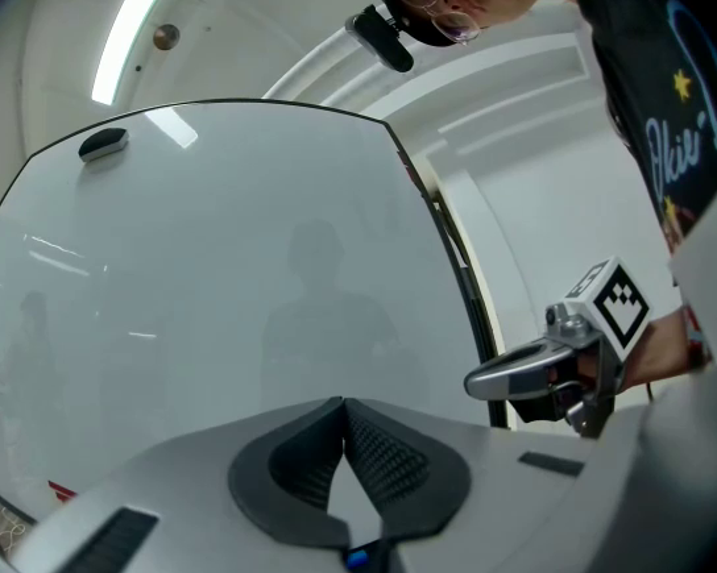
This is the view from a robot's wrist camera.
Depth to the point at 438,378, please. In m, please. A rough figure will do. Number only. 0.27
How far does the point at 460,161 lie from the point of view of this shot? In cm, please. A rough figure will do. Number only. 69
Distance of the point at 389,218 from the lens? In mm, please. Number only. 349
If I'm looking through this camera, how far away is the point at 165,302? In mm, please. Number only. 170
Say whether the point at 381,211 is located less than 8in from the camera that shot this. No
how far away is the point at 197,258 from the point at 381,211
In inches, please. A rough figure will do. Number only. 12
